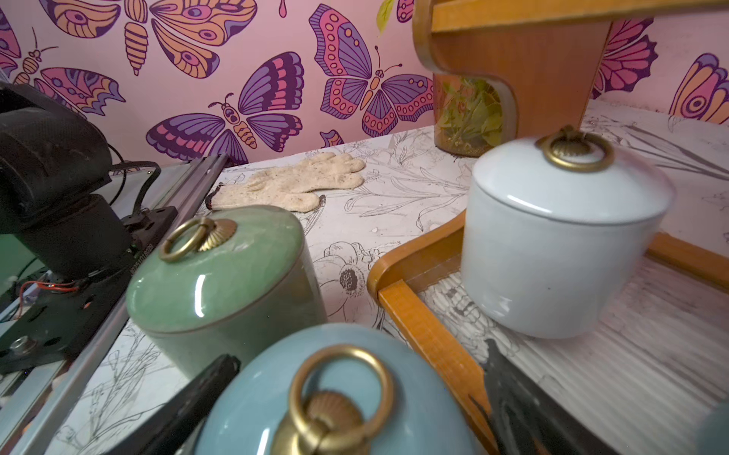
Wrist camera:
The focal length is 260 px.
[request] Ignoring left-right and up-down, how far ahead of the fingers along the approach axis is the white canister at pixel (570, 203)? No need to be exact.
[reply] It's 0.03 m.
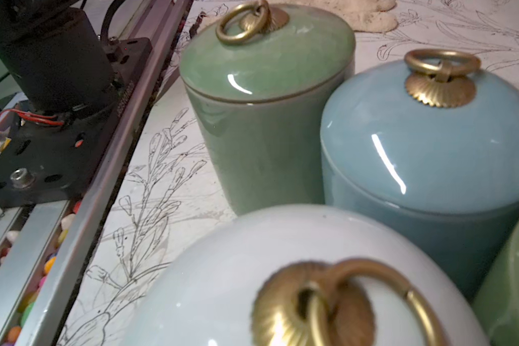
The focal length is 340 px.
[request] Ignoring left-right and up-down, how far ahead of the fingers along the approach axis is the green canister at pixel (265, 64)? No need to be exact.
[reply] It's 0.07 m.
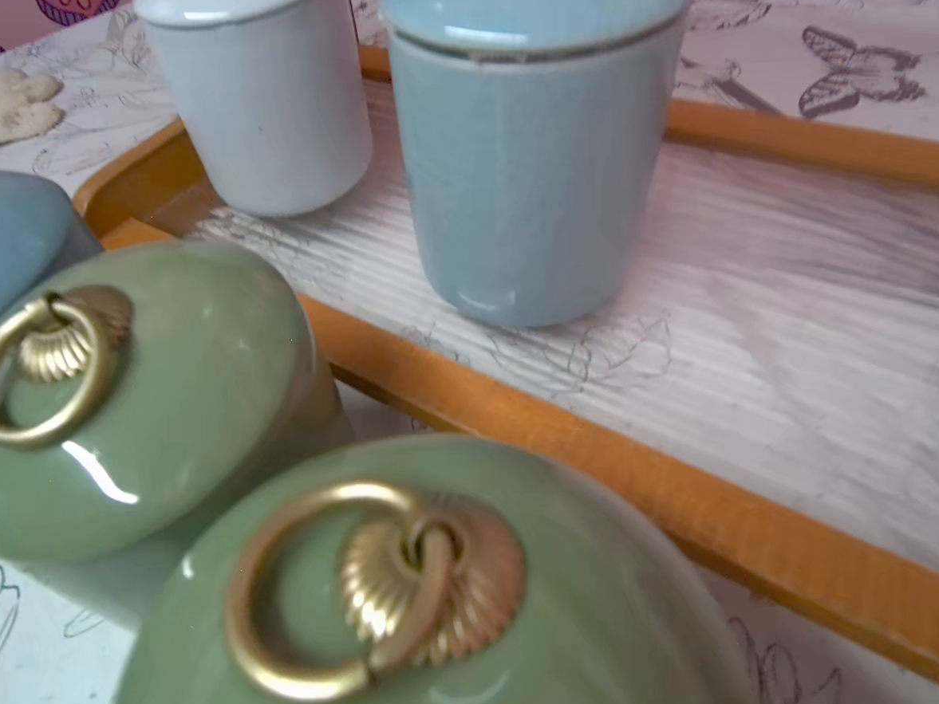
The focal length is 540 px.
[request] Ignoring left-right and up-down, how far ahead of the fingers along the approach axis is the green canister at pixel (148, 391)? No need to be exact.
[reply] It's 0.02 m.
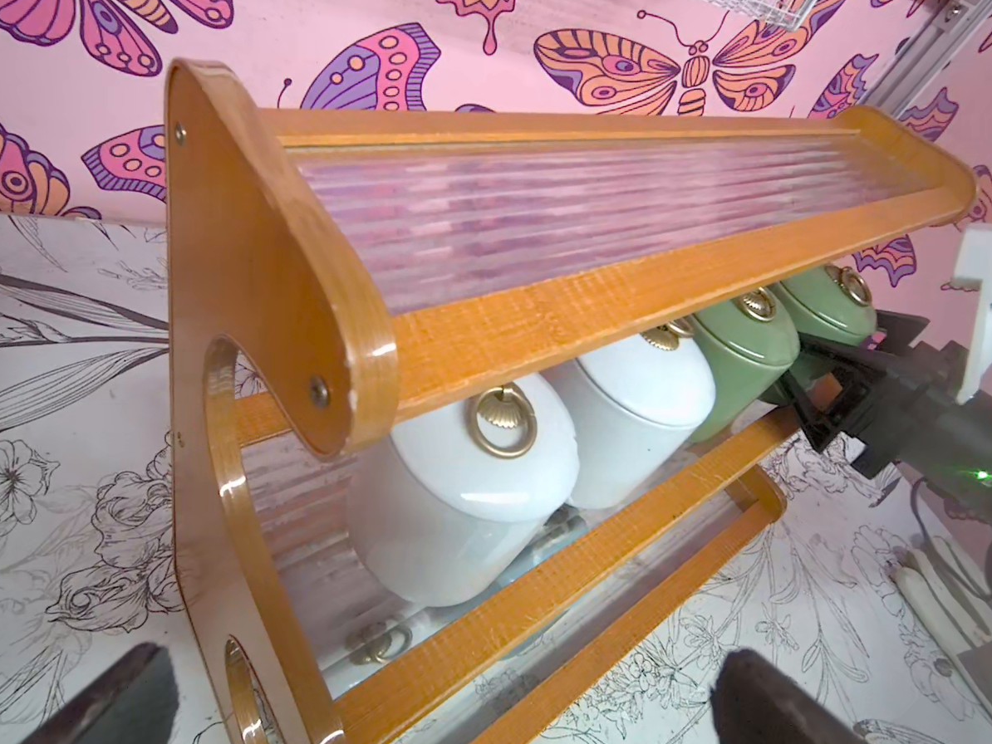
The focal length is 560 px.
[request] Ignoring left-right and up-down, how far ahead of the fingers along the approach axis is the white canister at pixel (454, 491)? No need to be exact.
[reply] It's 0.08 m.
